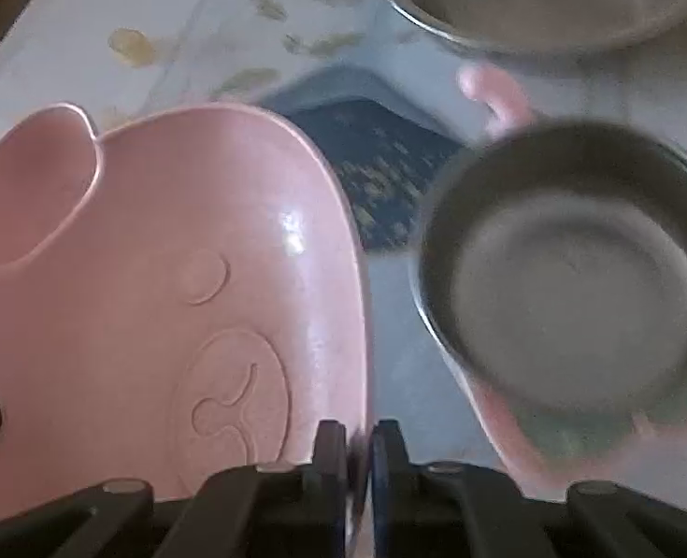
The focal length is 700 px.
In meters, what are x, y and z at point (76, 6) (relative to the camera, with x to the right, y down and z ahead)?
(-0.224, -0.227, 0.519)

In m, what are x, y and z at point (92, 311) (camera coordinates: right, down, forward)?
(-0.077, 0.010, 0.203)

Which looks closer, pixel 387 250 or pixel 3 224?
pixel 3 224

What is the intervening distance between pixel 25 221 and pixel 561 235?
0.211m

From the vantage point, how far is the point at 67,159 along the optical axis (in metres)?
0.206

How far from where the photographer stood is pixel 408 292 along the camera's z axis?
0.329m

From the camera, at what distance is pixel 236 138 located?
0.187m

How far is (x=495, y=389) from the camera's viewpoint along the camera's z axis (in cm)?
22.6

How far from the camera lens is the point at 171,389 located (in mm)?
189

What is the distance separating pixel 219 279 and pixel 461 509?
11.7 cm

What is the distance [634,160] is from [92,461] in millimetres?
229

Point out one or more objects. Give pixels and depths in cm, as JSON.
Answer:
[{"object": "small dark metal bowl", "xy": [578, 271], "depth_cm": 28.4}]

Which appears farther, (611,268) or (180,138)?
(611,268)

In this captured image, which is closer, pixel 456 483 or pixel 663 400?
pixel 456 483

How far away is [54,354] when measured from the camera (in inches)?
7.92

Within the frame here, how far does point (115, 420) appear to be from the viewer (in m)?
0.192

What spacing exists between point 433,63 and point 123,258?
25.6 cm

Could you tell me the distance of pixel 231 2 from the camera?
46.6 centimetres
